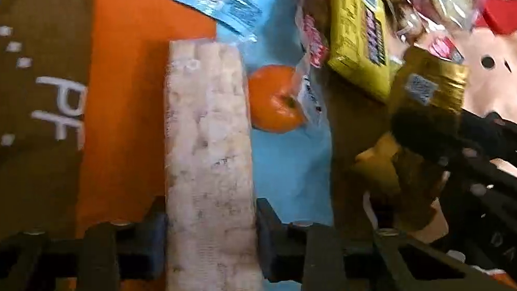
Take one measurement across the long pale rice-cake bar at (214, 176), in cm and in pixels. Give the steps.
Actual span ≈ 3.2 cm
Edges: (165, 178), (252, 175)
Span in pixels = √((252 - 165)² + (178 - 175)²) = 87 px
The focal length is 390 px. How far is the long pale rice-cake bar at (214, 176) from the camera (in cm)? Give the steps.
Depth = focal length · actual span / span in pixels = 390 · 3.2 / 87 = 14.3 cm
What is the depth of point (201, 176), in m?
0.142
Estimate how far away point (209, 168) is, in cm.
14.4
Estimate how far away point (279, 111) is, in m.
0.186
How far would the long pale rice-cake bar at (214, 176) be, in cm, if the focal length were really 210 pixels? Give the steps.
Depth = focal length · actual span / span in pixels = 210 · 3.2 / 87 = 7.7 cm
